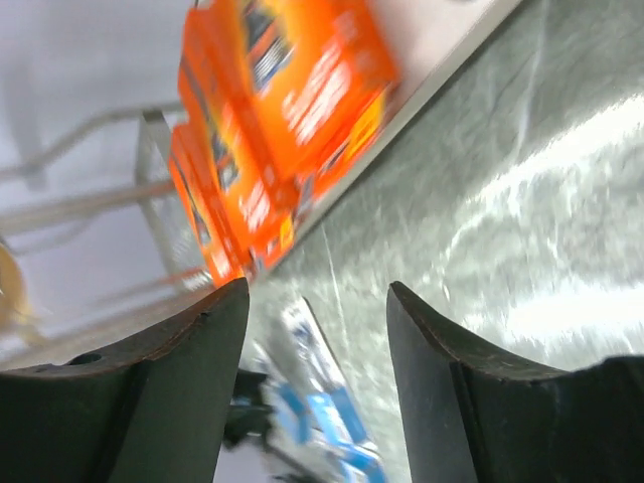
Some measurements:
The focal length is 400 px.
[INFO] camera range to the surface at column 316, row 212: 28 centimetres
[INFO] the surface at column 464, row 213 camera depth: 25 centimetres
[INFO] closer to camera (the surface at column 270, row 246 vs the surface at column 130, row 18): The surface at column 270, row 246
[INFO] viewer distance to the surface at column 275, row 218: 28 centimetres
